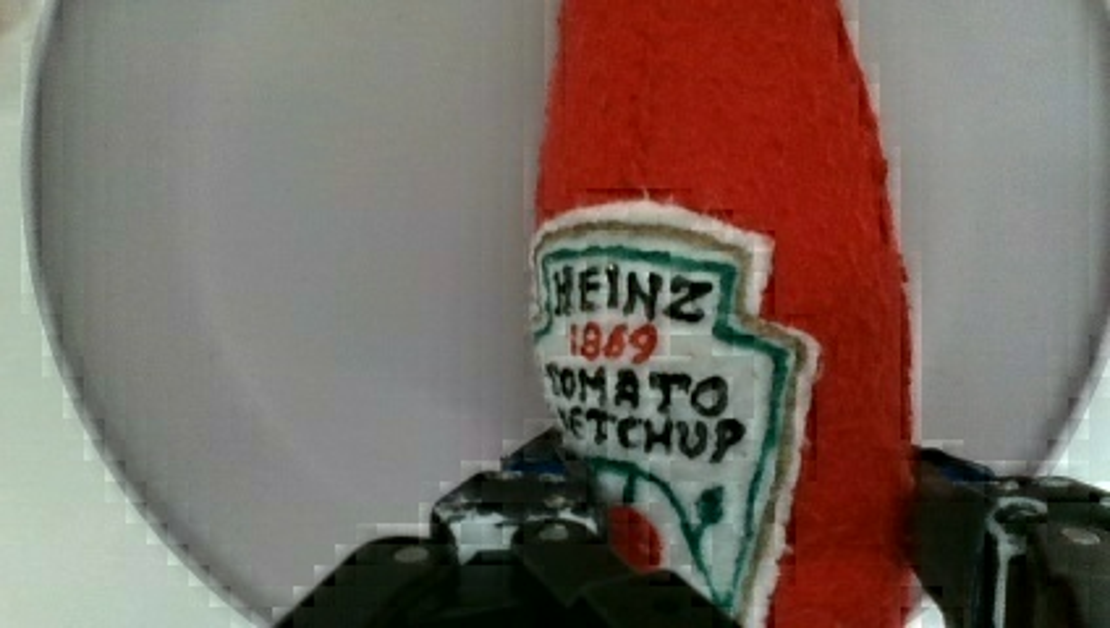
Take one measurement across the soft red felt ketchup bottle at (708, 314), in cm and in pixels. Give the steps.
True size ≈ 6.9 cm
Opposite edges: (535, 314), (907, 314)
Size in the image = 907 − 535 = 372 px
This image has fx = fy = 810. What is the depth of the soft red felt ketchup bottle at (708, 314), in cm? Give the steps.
Depth = focal length × true size ÷ size in the image = 810 × 6.9 ÷ 372 = 15.0 cm
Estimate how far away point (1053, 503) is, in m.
0.123
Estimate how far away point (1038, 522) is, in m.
0.117
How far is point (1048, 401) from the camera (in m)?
0.183
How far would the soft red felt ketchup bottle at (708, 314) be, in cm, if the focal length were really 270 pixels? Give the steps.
Depth = focal length × true size ÷ size in the image = 270 × 6.9 ÷ 372 = 5.0 cm
